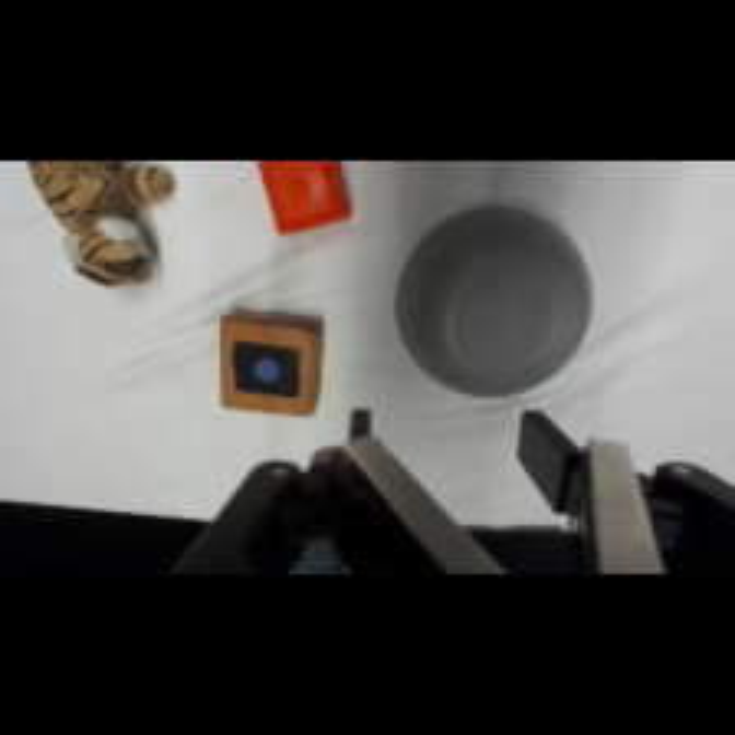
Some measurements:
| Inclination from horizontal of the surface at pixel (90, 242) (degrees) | 16° |
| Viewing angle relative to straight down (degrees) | 19° |
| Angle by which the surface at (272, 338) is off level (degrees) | 2° |
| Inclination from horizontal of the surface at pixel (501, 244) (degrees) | 31° |
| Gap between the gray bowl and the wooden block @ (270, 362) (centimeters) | 6.9 centimetres |
